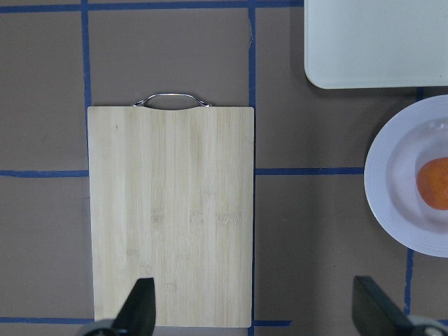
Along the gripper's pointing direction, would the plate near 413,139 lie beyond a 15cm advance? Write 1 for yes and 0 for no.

1

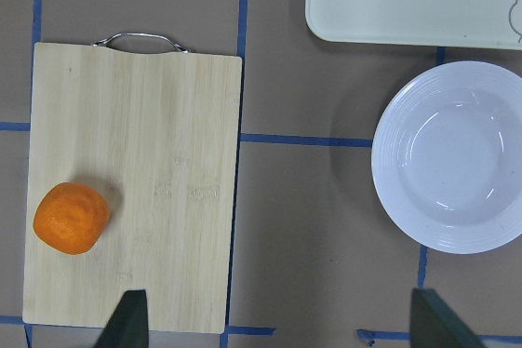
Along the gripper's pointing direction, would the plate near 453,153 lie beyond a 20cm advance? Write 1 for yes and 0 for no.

1

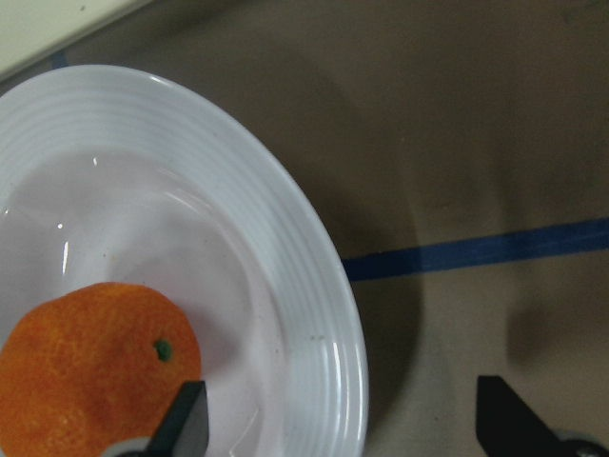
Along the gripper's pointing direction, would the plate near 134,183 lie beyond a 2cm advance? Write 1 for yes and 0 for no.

1

